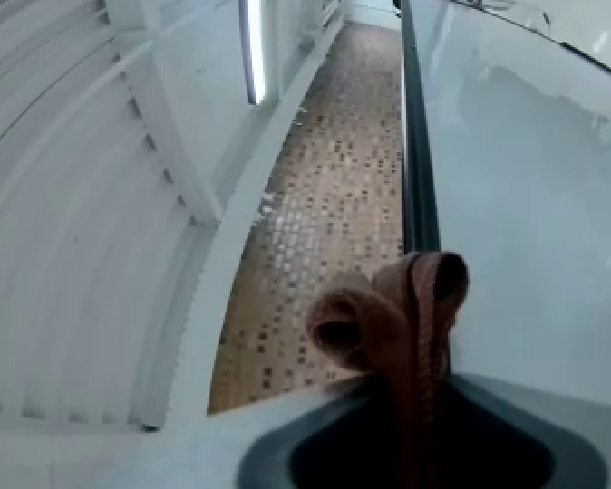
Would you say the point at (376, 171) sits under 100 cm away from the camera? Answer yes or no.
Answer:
No.
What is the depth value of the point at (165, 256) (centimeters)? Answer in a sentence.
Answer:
The camera sees the point at (165, 256) at a depth of 176.8 cm.
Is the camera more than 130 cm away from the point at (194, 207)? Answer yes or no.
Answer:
Yes.
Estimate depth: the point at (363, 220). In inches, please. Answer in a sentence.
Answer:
The distance from the camera to the point at (363, 220) is 80.7 in.
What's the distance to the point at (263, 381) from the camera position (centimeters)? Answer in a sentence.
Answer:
From where the picture was taken, the point at (263, 381) is about 151.9 cm away.
